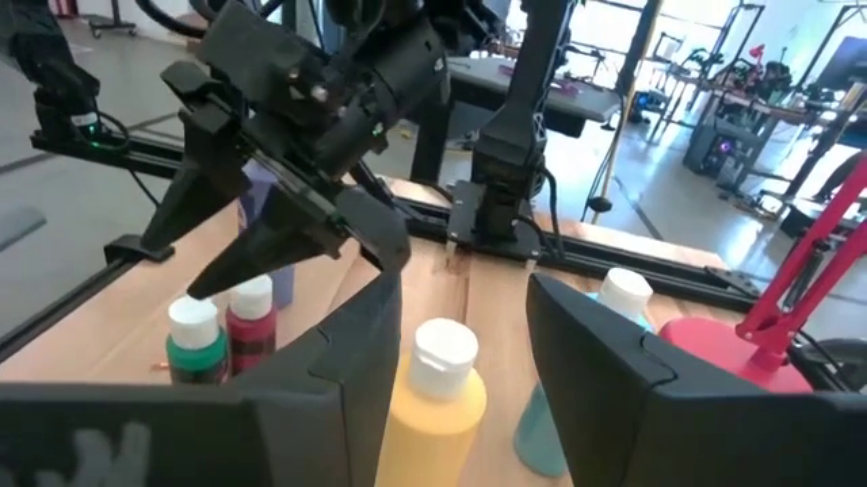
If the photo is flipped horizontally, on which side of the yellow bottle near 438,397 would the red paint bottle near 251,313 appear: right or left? Right.
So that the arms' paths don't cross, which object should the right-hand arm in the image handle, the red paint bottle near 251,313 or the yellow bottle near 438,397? The yellow bottle.
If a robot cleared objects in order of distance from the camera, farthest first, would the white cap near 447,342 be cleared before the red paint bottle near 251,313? No.
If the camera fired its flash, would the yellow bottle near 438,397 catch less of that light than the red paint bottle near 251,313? No.
